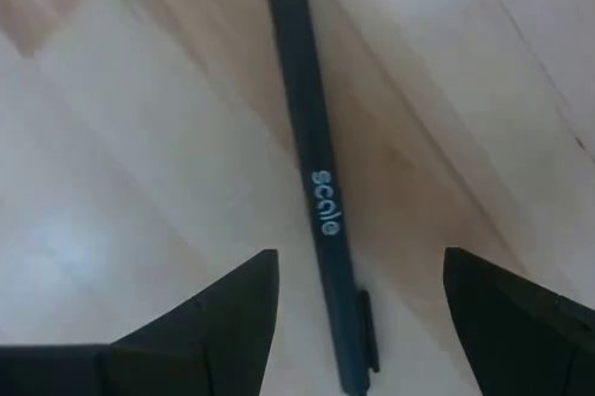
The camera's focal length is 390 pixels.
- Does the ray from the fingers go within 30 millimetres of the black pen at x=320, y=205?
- Yes.
